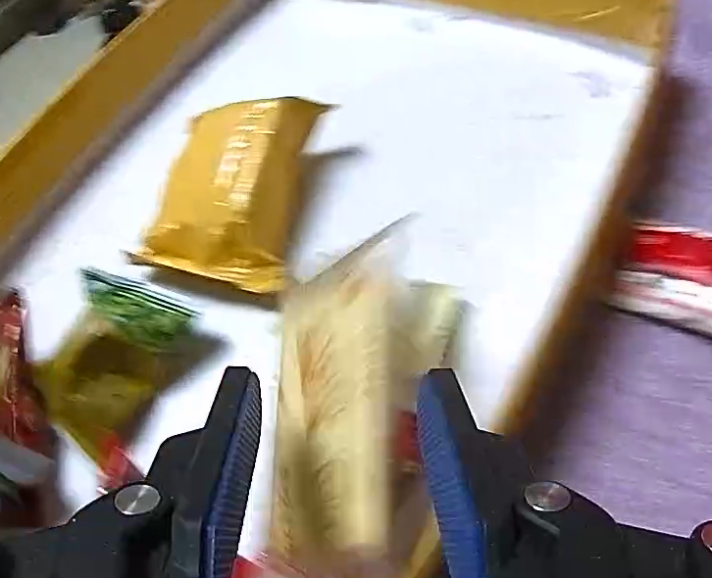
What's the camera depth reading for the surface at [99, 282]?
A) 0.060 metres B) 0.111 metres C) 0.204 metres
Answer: C)
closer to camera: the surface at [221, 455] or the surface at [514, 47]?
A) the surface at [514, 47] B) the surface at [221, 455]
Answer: B)
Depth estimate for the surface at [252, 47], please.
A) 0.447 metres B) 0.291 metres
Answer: B)
